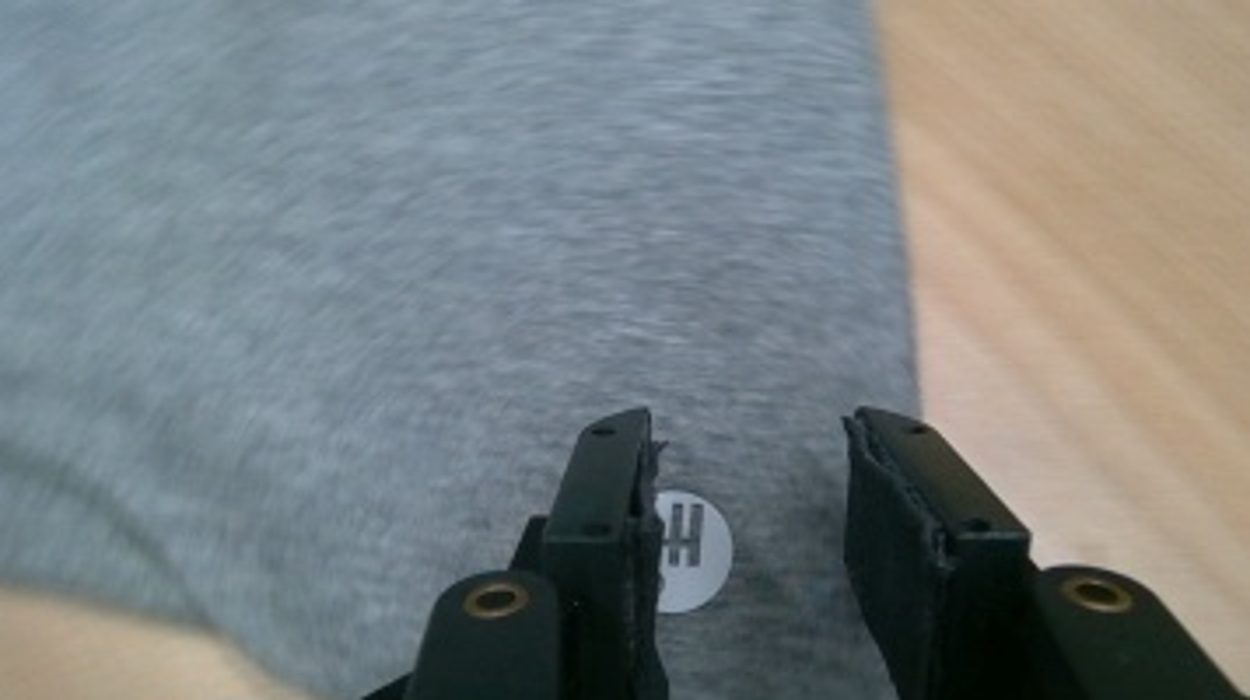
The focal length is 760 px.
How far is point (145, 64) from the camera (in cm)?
14.3
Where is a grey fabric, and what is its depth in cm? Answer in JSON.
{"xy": [362, 236], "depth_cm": 13.5}
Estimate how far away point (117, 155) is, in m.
0.137
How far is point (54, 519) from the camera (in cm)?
11.5
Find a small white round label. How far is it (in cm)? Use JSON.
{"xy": [698, 533], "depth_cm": 12.0}
